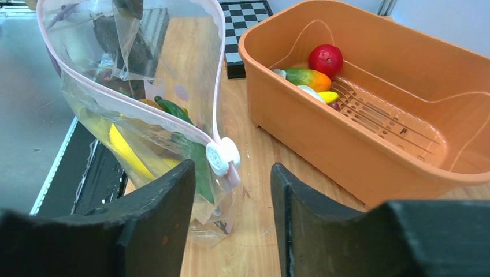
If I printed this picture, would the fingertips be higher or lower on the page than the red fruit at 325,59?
lower
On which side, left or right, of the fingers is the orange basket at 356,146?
right
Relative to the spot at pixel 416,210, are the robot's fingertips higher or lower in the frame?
higher
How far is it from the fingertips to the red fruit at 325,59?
~16.9 inches
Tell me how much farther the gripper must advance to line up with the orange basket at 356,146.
~4.3 inches
